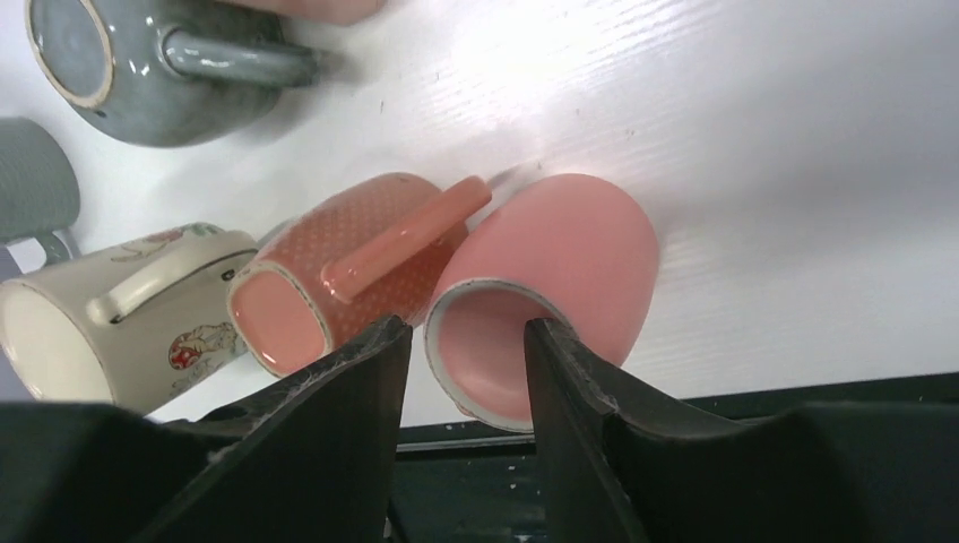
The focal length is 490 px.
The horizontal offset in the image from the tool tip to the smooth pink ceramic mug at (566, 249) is 3.1 cm to the right.
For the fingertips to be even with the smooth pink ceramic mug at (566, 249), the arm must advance 2.3 cm.
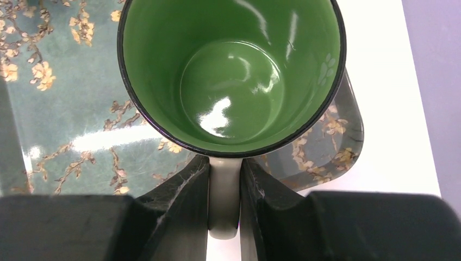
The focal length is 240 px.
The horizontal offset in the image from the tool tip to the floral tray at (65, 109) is 14.2 cm to the left.
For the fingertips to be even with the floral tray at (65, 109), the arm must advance 6.3 cm.
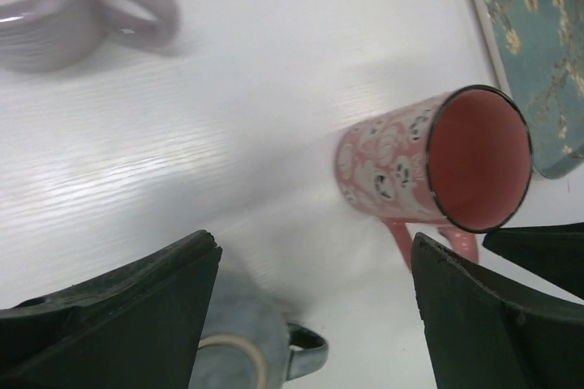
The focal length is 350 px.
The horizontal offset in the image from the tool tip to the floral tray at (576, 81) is 30.0 cm to the right.
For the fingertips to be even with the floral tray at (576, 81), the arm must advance 28.8 cm.
